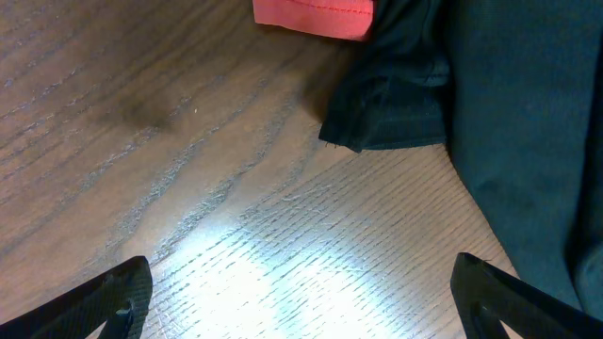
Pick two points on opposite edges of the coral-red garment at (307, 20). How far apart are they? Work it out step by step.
Actual size ≈ 5.4 cm
Edges: (255, 20), (371, 20)
Size in pixels = 371 - 255 = 116 px
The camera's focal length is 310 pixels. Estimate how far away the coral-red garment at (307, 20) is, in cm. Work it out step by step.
Distance from the camera = focal length · actual size / size in pixels = 310 · 5.4 / 116 = 14.4 cm
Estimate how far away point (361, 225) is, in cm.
18.0
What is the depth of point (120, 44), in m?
0.139
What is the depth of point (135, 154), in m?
0.150
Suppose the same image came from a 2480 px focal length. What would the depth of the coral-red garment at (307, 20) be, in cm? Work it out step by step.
Distance from the camera = focal length · actual size / size in pixels = 2480 · 5.4 / 116 = 115.4 cm
